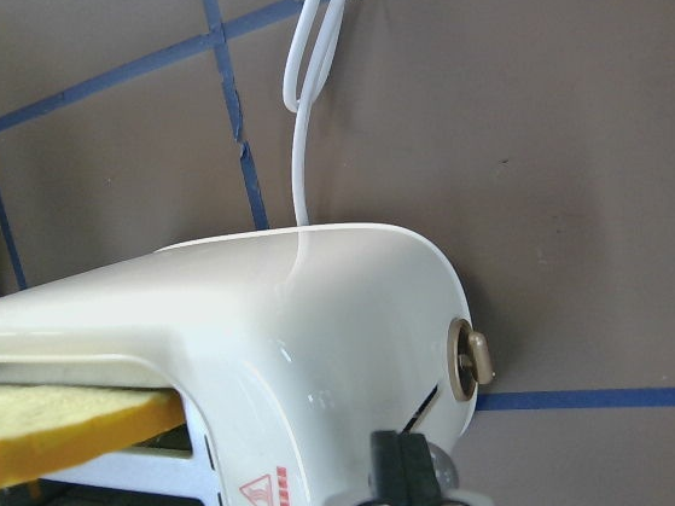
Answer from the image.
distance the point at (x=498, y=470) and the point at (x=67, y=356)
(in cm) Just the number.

23.5

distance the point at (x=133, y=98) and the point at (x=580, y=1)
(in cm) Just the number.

27.4

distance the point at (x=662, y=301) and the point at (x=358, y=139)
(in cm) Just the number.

17.5

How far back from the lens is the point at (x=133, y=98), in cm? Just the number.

37.7

